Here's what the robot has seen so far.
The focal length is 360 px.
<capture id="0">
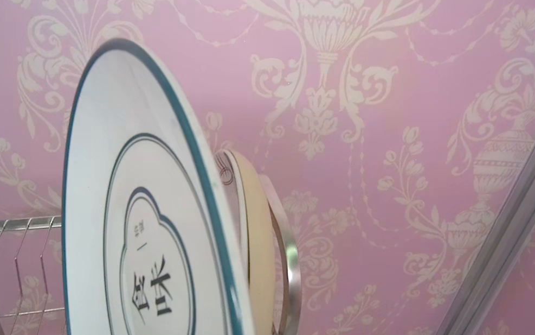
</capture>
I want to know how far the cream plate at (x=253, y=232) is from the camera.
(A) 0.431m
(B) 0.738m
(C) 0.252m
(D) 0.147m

(C)

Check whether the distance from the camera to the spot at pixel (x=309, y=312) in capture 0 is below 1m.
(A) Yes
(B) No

(A)

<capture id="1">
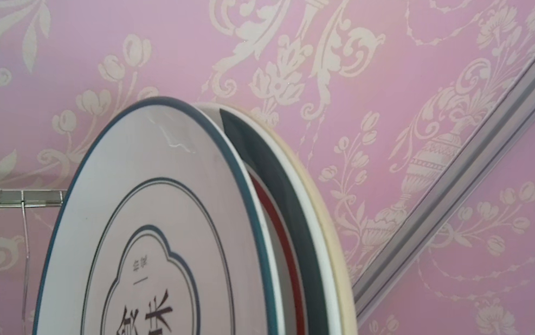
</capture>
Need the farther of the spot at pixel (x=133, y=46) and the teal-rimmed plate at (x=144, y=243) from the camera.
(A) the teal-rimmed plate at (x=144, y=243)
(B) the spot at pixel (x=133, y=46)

(B)

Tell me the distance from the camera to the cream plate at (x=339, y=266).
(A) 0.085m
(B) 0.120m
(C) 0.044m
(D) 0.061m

(B)

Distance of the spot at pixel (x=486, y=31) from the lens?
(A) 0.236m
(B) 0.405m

(B)

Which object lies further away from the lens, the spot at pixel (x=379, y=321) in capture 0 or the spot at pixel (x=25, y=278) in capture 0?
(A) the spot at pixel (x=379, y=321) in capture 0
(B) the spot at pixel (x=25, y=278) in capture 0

(A)

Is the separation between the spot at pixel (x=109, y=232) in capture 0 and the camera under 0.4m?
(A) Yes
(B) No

(A)

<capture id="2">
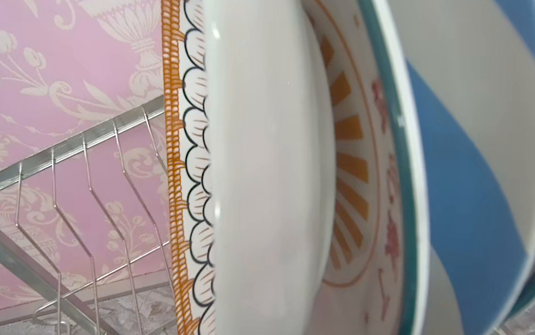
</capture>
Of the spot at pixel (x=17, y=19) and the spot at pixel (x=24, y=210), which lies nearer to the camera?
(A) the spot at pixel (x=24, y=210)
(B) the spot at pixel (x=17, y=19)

(B)

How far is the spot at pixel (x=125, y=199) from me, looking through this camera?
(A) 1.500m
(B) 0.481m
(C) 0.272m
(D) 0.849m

(B)

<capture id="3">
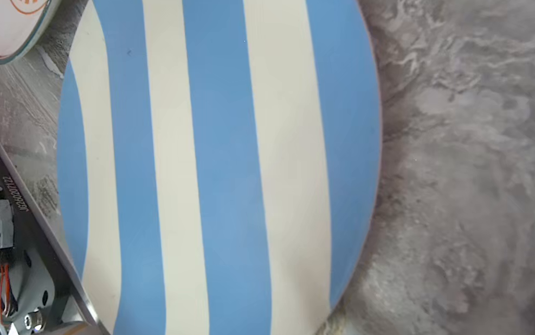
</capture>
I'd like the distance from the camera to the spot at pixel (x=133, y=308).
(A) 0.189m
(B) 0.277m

(A)

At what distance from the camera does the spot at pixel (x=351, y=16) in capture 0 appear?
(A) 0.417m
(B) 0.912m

(A)

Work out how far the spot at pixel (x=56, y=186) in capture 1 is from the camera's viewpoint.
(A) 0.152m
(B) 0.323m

(B)

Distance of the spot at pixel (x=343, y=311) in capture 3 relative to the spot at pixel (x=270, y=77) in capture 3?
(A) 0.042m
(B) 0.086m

(B)

